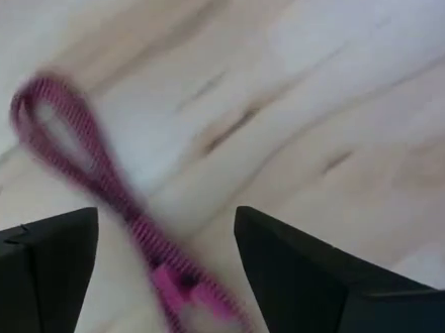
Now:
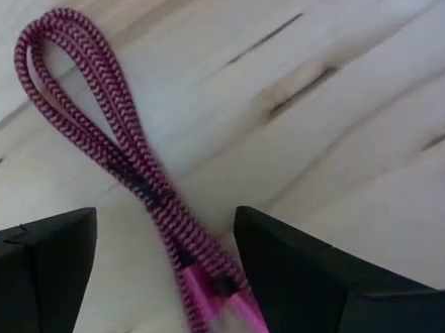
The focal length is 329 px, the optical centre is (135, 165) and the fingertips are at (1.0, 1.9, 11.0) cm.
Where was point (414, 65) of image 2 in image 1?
[311, 107]
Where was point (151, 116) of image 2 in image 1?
[118, 152]
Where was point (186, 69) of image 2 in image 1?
[143, 114]
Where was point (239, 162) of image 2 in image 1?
[187, 186]
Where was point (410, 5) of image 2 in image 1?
[303, 64]
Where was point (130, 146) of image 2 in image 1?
[107, 171]
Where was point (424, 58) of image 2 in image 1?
[318, 102]
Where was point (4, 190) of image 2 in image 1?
[0, 216]
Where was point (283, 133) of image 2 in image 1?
[219, 162]
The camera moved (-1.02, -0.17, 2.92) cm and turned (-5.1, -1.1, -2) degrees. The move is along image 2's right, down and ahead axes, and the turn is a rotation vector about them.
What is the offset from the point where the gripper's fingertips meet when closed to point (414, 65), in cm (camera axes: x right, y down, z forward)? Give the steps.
Same point in image 1: (311, 107)
Lens distortion: small
With the camera's turn undone = (311, 107) rotated by (5.1, 1.1, 2) degrees = (325, 82)
Parallax in x = 325 - 414 = -89 px
Pixels from centre = 325 - 135 = 190 px
Depth = (focal length × move right - pixels from centre × move ahead) / parallax = (329 × (-1.02) - 190 × 2.92) / (-89) = (-335.58 - 554.8) / (-89) = -890.38 / (-89) = 10.0 cm
Right of the camera = (x - centre x) × depth / focal length = (414 - 135) × 10.0 / 329 = 8.5 cm
Down from the camera = (y - centre y) × depth / focal length = (65 - 165) × 10.0 / 329 = -3.0 cm
Offset = (right, down, depth) - fingertips = (8.5, -3.0, 10.0) - (1.0, 1.9, 11.0) = (7.5, -4.9, -1.0) cm
Is that point where the fingertips would close? no
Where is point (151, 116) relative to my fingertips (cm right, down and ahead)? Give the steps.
Same point in image 1: (118, 152)
Lens distortion: small
With the camera's turn undone = (118, 152) rotated by (5.1, 1.1, 2) degrees = (125, 122)
Parallax in x = 125 - 151 = -26 px
Pixels from centre = 125 - 135 = -10 px
Depth = (focal length × move right - pixels from centre × move ahead) / parallax = (329 × (-1.02) - (-10) × 2.92) / (-26) = (-335.58 - (-29.2)) / (-26) = -306.38 / (-26) = 11.8 cm
Right of the camera = (x - centre x) × depth / focal length = (151 - 135) × 11.8 / 329 = 0.6 cm
Down from the camera = (y - centre y) × depth / focal length = (116 - 165) × 11.8 / 329 = -1.8 cm
Offset = (right, down, depth) - fingertips = (0.6, -1.8, 11.8) - (1.0, 1.9, 11.0) = (-0.4, -3.7, 0.8) cm
Is that point where the fingertips would close? no
